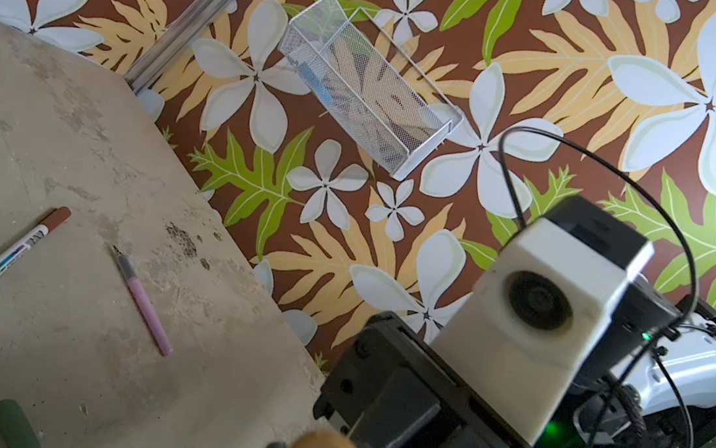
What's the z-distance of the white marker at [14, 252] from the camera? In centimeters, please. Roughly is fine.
Looks like 31 centimetres.

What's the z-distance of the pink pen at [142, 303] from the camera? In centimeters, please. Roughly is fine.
Looks like 41 centimetres.

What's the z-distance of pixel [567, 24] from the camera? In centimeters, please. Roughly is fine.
Looks like 71 centimetres.

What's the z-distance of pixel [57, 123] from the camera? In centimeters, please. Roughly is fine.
Looks like 48 centimetres.

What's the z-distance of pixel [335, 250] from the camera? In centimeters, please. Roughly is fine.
Looks like 78 centimetres.

